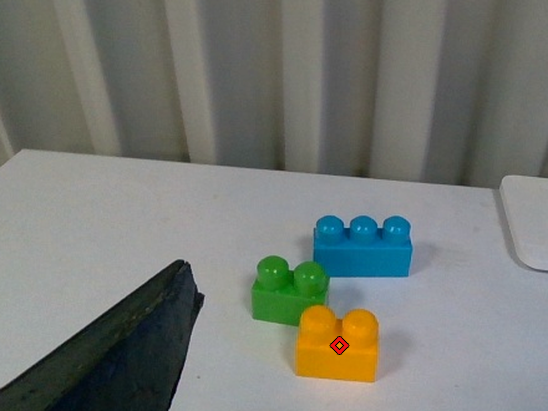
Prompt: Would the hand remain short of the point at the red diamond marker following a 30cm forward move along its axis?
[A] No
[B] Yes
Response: [A] No

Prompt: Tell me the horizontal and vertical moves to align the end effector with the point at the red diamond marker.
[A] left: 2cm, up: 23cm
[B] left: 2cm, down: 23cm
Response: [B] left: 2cm, down: 23cm

